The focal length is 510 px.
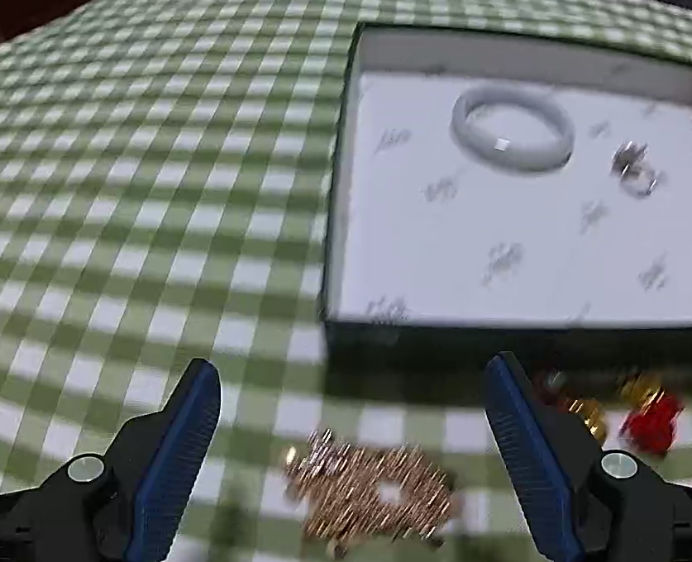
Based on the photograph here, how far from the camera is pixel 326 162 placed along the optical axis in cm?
25.0

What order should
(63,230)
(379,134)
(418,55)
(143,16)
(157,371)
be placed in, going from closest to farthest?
(157,371) < (63,230) < (379,134) < (418,55) < (143,16)

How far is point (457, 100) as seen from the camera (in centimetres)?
26.6

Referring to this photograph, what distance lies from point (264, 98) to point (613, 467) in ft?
0.893

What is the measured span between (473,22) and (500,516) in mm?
352

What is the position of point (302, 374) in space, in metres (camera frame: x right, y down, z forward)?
(-0.016, 0.034, 0.181)

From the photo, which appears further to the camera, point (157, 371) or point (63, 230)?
point (63, 230)

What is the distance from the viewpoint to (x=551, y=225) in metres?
0.221

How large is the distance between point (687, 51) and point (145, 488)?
0.478 metres

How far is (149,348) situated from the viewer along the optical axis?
7.37 inches

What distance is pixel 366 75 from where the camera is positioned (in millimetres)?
297

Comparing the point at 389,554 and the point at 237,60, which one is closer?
the point at 389,554

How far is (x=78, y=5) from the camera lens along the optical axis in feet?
5.350

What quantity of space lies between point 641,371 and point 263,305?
0.502 feet

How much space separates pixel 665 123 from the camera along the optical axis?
0.274m

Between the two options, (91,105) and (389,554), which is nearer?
(389,554)

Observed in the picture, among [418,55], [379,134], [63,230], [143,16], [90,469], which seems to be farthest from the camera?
[143,16]

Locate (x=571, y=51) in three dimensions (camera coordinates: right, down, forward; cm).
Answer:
(14.4, -14.4, 27.6)

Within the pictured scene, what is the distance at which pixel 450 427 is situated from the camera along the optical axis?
0.551 ft

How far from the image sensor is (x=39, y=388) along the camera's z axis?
174 mm

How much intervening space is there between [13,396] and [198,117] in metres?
0.185

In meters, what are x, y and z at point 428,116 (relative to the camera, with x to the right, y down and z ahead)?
(0.046, -0.091, 0.271)

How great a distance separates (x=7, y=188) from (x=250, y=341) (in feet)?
0.617
